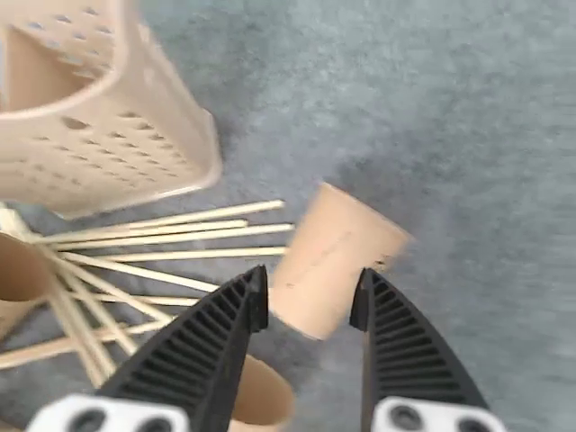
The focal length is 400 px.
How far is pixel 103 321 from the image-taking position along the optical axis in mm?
319

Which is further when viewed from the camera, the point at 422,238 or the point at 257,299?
the point at 422,238

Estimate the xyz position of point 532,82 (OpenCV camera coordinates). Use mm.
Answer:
(191, -108, 328)

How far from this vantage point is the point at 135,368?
87 millimetres

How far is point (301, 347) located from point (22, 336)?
0.747 feet

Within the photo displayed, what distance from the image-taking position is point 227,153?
1.121 feet

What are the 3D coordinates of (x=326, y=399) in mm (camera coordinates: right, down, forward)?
(22, 129, 289)

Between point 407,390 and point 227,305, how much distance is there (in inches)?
2.12

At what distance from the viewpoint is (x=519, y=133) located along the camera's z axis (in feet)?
1.016

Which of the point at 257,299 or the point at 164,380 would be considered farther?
the point at 257,299

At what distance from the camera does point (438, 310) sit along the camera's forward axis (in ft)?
0.952

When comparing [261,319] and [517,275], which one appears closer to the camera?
[261,319]

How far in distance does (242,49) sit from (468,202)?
0.239 m

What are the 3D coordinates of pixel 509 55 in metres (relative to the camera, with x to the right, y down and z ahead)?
(0.176, -0.133, 0.335)

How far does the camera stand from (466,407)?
0.077m

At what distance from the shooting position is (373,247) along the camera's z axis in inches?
9.60

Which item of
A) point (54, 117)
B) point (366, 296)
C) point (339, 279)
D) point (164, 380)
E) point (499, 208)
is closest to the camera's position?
point (164, 380)

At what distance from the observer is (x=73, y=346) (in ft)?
1.048

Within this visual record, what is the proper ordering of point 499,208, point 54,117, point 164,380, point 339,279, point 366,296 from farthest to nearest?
point 499,208, point 339,279, point 54,117, point 366,296, point 164,380

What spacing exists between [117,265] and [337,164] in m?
0.195

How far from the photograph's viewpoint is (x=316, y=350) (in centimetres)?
29.6

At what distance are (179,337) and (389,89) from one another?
0.960 feet

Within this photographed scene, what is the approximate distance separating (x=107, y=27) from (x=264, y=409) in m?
0.248
